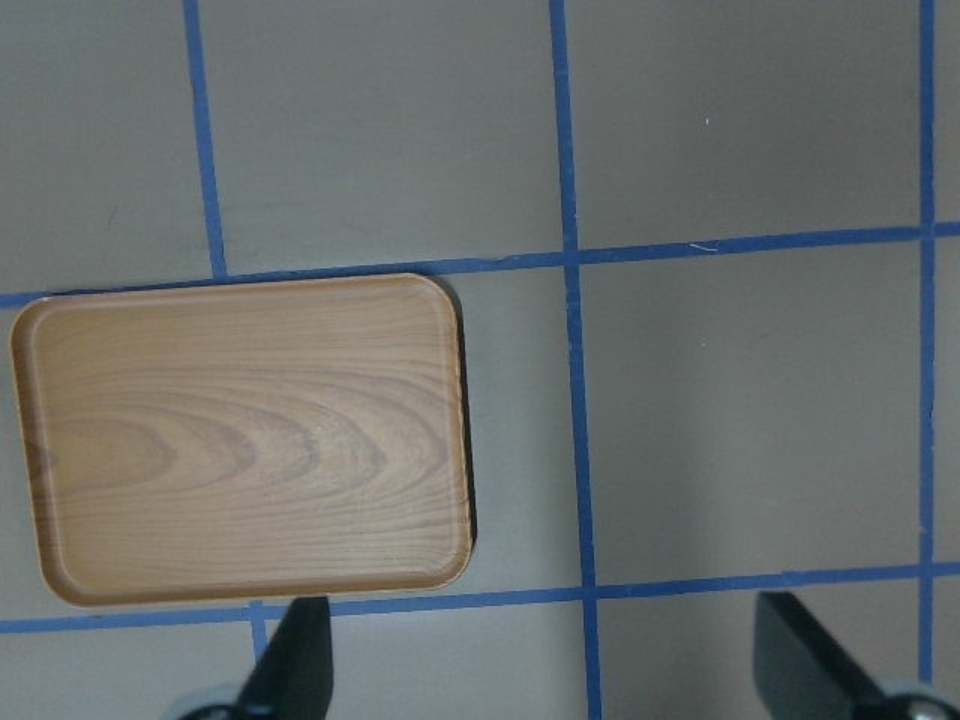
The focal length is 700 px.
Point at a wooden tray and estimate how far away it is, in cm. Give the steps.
Position in the image: (234, 441)
Endpoints: (27, 456), (464, 428)
Size in the image = √((464 - 27)² + (456 - 428)²) = 438 px
Physical size ≈ 31.3 cm
Depth = focal length × physical size / size in the image = 700 × 31.3 / 438 = 50.0 cm
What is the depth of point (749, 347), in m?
0.48
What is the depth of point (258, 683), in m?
0.12
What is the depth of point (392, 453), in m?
0.49
